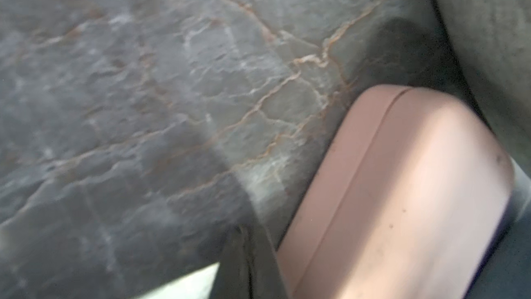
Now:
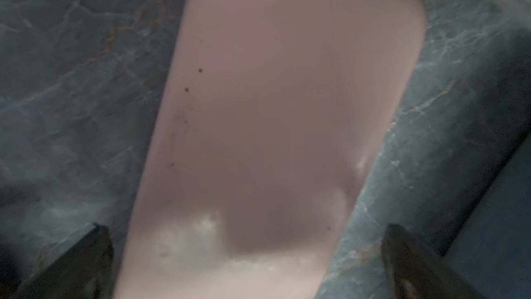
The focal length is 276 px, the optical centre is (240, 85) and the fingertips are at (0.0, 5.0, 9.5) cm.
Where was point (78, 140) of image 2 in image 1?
[208, 241]
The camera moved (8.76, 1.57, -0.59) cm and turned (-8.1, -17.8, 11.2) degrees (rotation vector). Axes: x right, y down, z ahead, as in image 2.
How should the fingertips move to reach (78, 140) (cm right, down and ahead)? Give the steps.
Match in image 1: (208, 241)
Lens distortion: small
Without the rotation = (208, 241) rotated by (8.1, 17.8, -11.2) degrees = (320, 191)
Shift in x = 320 - 78 = 242 px
Pixels from centre = 320 - 240 = 80 px
Depth = (focal length * move right - pixels from centre * move ahead) / shift = (276 * 8.76 - 80 * (-0.59)) / 242 = (2417.76 - (-47.2)) / 242 = 2464.96 / 242 = 10.2 cm
Right of the camera = (x - centre x) * depth / focal length = (78 - 240) * 10.2 / 276 = -6.0 cm
Down from the camera = (y - centre y) * depth / focal length = (140 - 85) * 10.2 / 276 = 2.0 cm
From the fingertips = (right, down, depth) - fingertips = (-6.0, 2.0, 10.2) - (0.0, 5.0, 9.5) = (-6.0, -3.0, 0.7) cm
Between the fingers? no
